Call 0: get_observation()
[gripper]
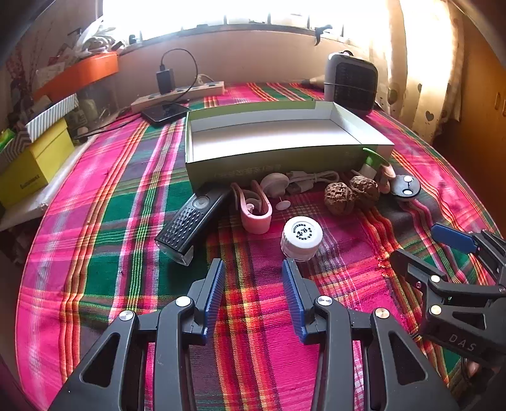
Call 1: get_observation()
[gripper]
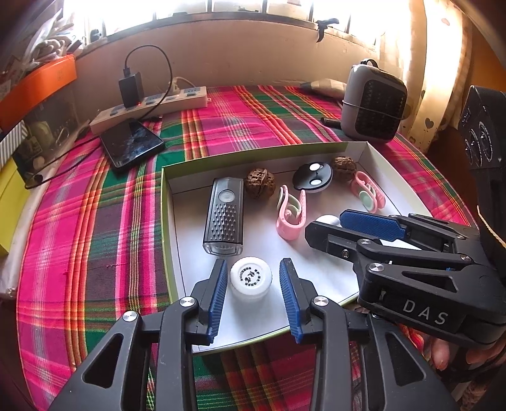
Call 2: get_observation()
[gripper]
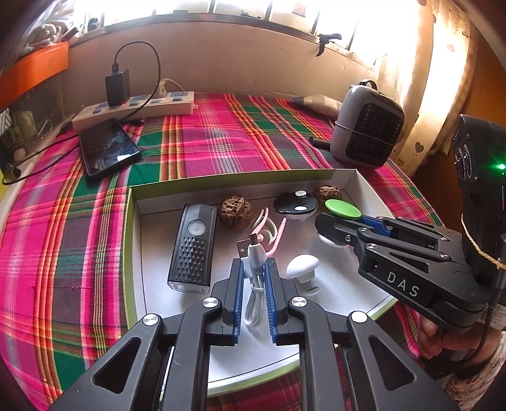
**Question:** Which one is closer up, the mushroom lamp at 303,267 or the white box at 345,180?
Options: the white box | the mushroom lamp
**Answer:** the mushroom lamp

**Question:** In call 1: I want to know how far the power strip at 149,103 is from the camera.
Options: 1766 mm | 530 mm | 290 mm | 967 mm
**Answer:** 290 mm

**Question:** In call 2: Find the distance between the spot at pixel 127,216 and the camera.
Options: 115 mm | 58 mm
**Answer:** 115 mm

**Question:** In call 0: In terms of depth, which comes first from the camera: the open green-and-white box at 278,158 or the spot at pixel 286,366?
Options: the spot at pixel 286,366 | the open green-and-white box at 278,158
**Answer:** the spot at pixel 286,366

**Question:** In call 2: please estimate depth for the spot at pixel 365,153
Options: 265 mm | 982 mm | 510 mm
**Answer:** 265 mm

